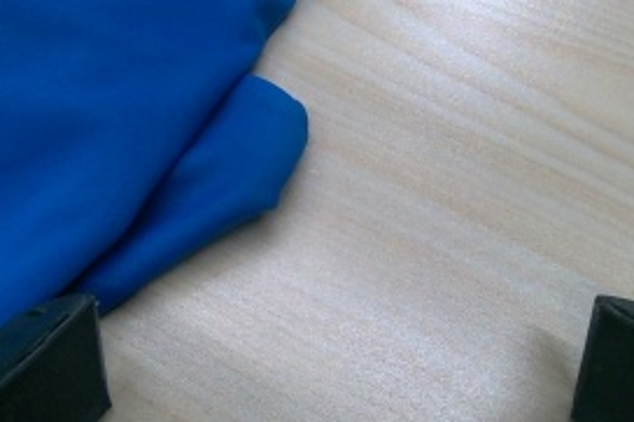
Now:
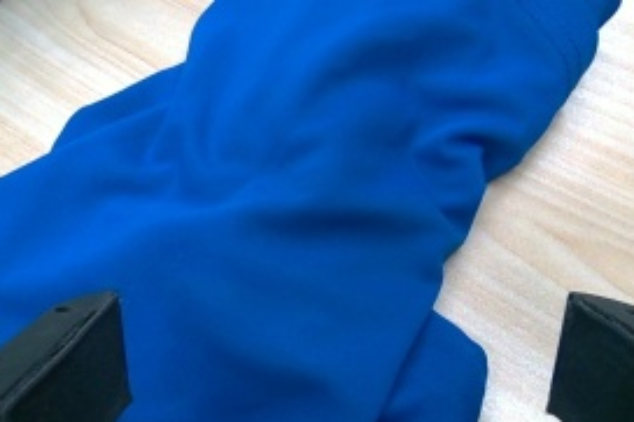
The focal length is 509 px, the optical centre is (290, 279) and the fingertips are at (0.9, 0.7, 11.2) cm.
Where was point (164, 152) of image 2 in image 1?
out of view
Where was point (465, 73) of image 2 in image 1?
out of view
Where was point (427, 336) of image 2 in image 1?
[236, 95]
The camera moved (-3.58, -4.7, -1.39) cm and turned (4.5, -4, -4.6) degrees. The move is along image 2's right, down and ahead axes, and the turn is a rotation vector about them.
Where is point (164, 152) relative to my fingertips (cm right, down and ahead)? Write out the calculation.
In image 1: out of view, so can't triangulate
Depth by eye ≈ 15.0 cm
Right of the camera = (x − centre x) × depth / focal length = (164 − 290) × 15.0 / 509 = -3.7 cm
Down from the camera = (y − centre y) × depth / focal length = (152 − 279) × 15.0 / 509 = -3.7 cm
Offset = (right, down, depth) − fingertips = (-3.7, -3.7, 15.0) − (0.9, 0.7, 11.2) = (-4.6, -4.4, 3.8) cm
Between the fingers? no
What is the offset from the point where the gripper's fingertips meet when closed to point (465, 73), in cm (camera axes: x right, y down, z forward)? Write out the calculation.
In image 1: out of view, so can't triangulate
Depth by eye ≈ 15.0 cm
Right of the camera = (x − centre x) × depth / focal length = (465 − 290) × 15.0 / 509 = 5.2 cm
Down from the camera = (y − centre y) × depth / focal length = (73 − 279) × 15.0 / 509 = -6.1 cm
Offset = (right, down, depth) − fingertips = (5.2, -6.1, 15.0) − (0.9, 0.7, 11.2) = (4.3, -6.8, 3.8) cm
Between the fingers? no
